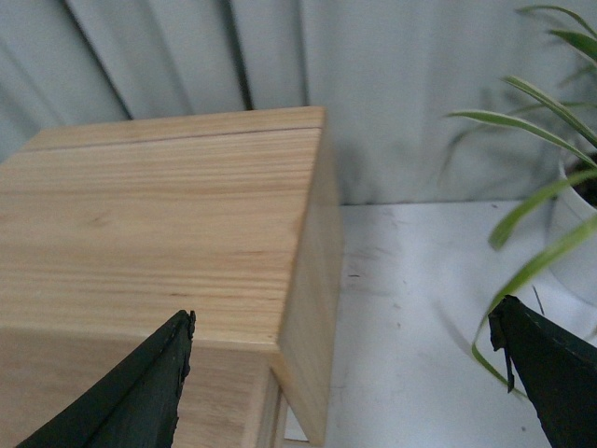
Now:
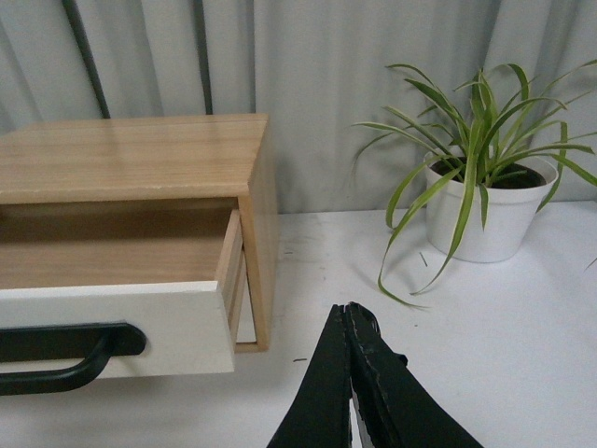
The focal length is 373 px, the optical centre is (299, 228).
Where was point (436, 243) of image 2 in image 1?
[561, 274]
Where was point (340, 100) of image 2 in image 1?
[434, 70]
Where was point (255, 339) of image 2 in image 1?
[306, 439]
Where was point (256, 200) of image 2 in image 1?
[298, 322]
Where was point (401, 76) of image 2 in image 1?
[541, 24]
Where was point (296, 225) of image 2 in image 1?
[365, 228]
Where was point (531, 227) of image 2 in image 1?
out of view
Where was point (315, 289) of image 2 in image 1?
[386, 343]
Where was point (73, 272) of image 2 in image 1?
[76, 390]
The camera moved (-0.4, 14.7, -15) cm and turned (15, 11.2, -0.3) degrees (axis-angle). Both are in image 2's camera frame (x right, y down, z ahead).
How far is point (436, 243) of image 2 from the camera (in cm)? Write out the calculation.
Same point in image 1: (561, 274)
Lens distortion: small
Corrected for the turn = (561, 274) rotated by (-15, -11.2, 0.3) degrees = (476, 369)
Shift in y = 369 - 243 = 126 px
Pixels from centre = 369 - 228 = 141 px
Depth = (focal length * move down - pixels from centre * move ahead) / shift = (373 * 14.7 - 141 * (-15)) / 126 = (5483.1 - (-2115)) / 126 = 7598.1 / 126 = 60.3 cm
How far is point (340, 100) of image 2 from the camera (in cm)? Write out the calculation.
Same point in image 1: (434, 70)
Lens distortion: small
Corrected for the turn = (434, 70) rotated by (-15, -11.2, 0.3) degrees = (350, 181)
Shift in y = 181 - 100 = 81 px
Pixels from centre = 181 - 228 = -47 px
Depth = (focal length * move down - pixels from centre * move ahead) / shift = (373 * 14.7 - (-47) * (-15)) / 81 = (5483.1 - 705) / 81 = 4778.1 / 81 = 59.0 cm
